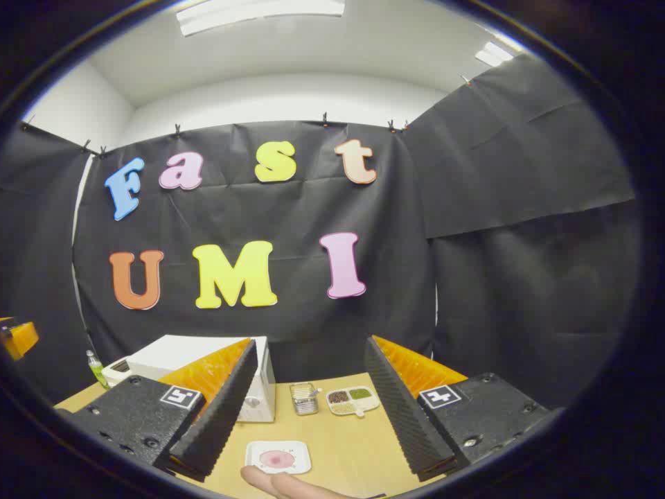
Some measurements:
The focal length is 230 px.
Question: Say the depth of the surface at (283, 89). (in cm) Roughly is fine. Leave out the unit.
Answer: 113

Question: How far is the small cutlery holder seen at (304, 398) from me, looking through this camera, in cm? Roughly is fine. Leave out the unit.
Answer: 56

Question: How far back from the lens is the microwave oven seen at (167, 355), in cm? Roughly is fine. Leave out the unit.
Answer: 47

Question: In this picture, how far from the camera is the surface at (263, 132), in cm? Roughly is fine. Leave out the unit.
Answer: 97

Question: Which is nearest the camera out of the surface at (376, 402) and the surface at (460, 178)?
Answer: surface at (376, 402)

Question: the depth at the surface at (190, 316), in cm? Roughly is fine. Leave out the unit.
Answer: 77

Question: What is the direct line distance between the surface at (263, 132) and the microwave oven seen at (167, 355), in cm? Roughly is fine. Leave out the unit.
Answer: 119

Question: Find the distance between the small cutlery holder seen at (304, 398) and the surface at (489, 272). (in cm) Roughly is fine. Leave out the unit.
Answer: 84

